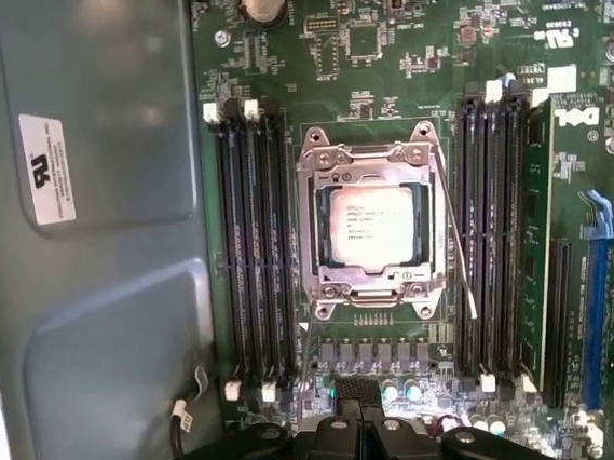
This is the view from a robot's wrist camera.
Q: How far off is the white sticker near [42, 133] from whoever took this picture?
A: 11.9 centimeters.
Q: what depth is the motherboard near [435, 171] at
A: 21.7 centimeters.
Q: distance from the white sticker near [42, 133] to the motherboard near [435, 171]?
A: 16.8 centimeters.
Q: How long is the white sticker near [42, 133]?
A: 2.9 centimeters.
